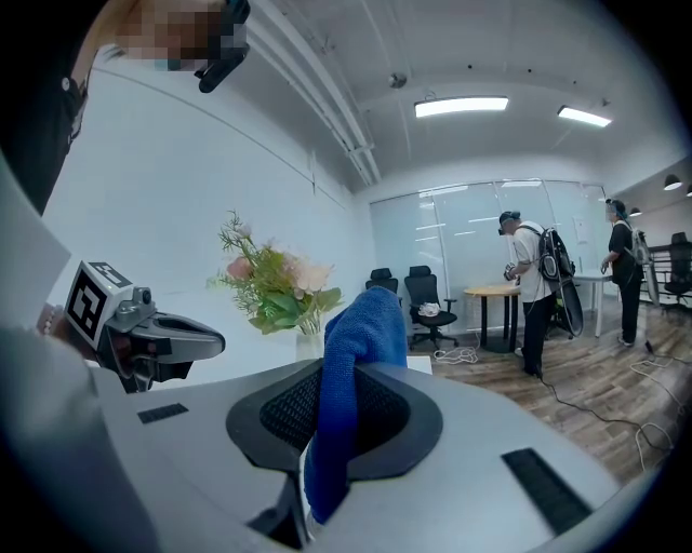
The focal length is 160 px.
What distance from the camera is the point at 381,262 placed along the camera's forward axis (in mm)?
2670

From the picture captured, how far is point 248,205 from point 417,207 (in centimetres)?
244.4

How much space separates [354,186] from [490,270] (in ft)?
8.851

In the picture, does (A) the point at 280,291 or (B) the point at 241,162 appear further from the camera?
(B) the point at 241,162

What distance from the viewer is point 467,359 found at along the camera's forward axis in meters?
1.495

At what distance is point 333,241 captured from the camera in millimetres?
1920

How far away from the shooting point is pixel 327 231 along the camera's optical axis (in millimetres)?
1801

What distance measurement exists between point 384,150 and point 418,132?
0.693 m

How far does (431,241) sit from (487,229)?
0.922m

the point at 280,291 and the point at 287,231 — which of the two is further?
the point at 287,231

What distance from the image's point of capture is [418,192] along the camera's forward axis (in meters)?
2.378

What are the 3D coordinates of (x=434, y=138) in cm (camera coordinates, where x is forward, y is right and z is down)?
(213.7, 156.9, -241.3)

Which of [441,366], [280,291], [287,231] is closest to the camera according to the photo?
[280,291]

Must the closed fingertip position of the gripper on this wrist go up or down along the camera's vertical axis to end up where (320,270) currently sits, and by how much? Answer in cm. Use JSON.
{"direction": "up", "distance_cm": 6.1}

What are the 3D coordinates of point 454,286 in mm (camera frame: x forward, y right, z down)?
(2278, 1730, 162)

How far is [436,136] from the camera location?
210.5 centimetres

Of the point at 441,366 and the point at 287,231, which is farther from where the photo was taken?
the point at 441,366

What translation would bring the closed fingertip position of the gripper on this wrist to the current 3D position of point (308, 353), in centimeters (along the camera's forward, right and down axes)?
(10.8, -4.3, 5.6)

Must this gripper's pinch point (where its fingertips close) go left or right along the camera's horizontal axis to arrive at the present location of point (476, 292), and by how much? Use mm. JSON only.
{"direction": "right", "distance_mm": 1637}

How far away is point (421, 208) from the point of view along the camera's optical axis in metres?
2.393

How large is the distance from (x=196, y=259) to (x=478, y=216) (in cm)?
325.5

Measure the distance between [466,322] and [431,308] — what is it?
817 mm

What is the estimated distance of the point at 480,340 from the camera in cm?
173.4

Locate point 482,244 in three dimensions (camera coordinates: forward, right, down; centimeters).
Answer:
(206.0, 213.9, -49.3)

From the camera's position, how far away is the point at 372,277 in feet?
8.683

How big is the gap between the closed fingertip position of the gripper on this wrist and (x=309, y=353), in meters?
0.128

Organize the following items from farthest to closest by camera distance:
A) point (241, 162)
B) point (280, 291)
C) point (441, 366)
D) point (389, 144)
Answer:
point (389, 144), point (441, 366), point (241, 162), point (280, 291)
